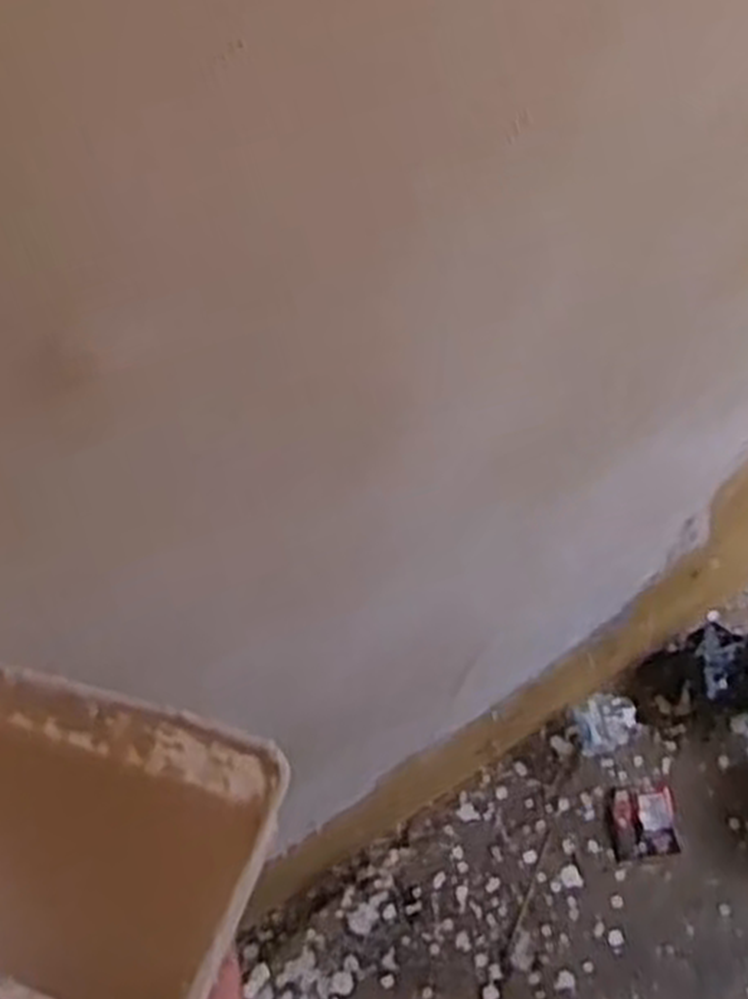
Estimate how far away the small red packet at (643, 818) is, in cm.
150.3
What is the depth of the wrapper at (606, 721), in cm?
155.0
